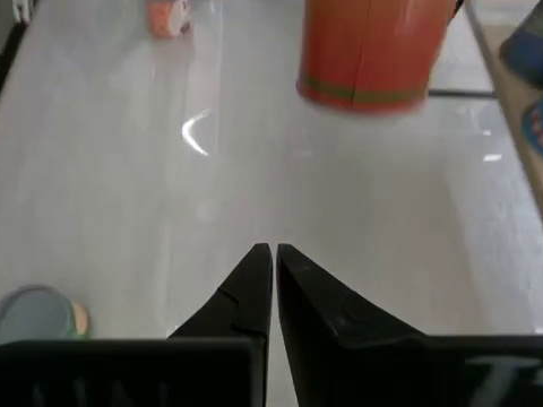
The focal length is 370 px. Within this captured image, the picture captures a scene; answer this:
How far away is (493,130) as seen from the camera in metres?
0.50

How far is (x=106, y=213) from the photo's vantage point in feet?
1.27

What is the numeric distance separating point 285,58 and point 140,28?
212 millimetres

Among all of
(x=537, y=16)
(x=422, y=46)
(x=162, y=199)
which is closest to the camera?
(x=422, y=46)

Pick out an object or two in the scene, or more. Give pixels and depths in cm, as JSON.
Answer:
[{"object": "orange can", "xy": [372, 51], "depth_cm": 17.3}]

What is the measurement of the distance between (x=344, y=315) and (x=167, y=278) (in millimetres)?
327

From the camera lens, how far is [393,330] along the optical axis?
0.06 meters

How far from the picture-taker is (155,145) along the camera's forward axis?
0.43 metres

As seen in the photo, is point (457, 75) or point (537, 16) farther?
point (457, 75)

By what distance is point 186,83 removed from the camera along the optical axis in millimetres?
478

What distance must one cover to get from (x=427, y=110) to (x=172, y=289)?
0.40 metres

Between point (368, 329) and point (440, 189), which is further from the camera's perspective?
point (440, 189)

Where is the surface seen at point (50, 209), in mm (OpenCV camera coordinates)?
(-240, 7, 382)

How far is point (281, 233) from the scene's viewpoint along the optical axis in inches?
15.84

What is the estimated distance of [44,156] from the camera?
16.06 inches

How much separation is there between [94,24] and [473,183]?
1.808 feet

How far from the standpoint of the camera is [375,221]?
422 millimetres

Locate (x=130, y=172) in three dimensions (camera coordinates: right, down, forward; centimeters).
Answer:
(-16.2, -3.6, 41.2)
